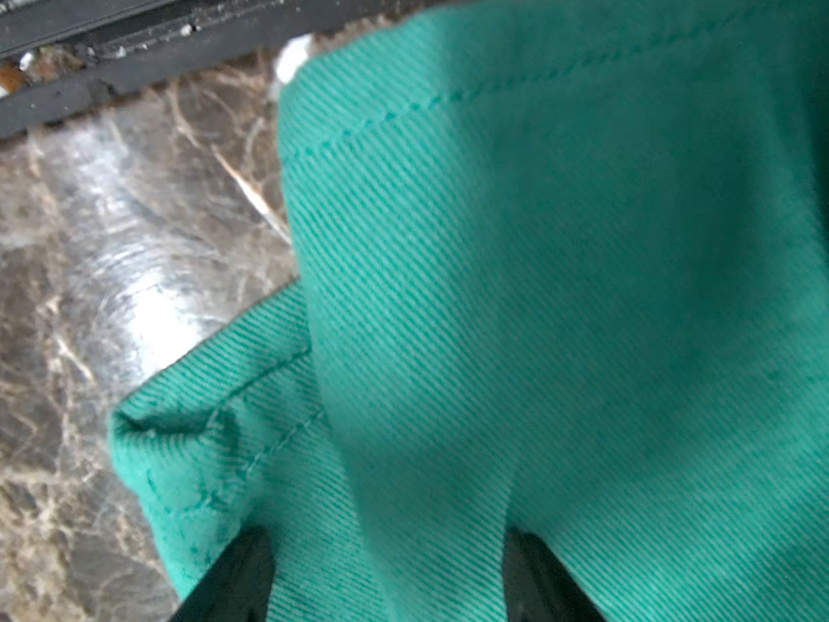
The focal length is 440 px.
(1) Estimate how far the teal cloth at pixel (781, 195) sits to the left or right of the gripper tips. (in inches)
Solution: 3.1 right
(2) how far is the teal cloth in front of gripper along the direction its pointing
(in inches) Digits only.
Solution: 1.0
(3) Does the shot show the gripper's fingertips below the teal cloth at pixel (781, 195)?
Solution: yes
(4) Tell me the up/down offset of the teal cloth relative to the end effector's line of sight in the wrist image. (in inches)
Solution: 2.6 up
